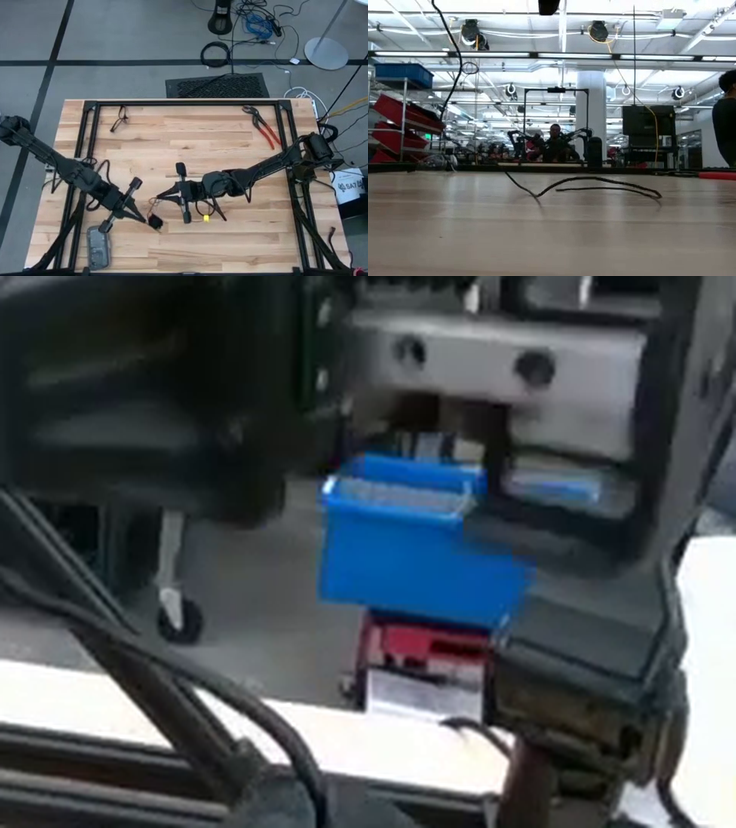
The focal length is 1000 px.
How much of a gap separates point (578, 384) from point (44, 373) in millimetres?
76

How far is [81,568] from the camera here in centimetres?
45.1

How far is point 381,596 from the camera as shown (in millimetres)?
1954

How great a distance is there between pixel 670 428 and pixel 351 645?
2.396m

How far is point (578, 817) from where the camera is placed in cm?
48.8

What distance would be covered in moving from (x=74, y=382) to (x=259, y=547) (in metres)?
2.950

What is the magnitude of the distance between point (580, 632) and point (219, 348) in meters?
0.339

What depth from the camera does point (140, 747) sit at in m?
0.539

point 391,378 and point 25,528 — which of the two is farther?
point 25,528

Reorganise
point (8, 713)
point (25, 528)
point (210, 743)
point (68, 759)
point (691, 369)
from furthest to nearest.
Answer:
1. point (8, 713)
2. point (68, 759)
3. point (210, 743)
4. point (25, 528)
5. point (691, 369)

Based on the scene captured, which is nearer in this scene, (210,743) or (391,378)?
(391,378)

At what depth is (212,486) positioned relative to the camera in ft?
0.528

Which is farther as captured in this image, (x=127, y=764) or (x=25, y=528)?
(x=127, y=764)

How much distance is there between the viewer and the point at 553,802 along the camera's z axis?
0.487 m

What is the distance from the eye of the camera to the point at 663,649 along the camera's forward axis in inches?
18.40

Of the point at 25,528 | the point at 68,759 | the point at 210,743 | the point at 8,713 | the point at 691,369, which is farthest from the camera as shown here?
the point at 8,713

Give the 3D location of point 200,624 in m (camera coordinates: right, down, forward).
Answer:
(-0.422, 0.180, 2.450)

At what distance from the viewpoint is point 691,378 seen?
0.139m

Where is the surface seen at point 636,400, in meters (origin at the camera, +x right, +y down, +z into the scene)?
(0.035, -0.020, 0.140)

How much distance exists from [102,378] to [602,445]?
74 millimetres

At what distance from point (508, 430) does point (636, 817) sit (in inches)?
15.67

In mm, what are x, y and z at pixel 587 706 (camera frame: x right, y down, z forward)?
(97, 71, 463)

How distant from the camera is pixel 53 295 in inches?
5.57
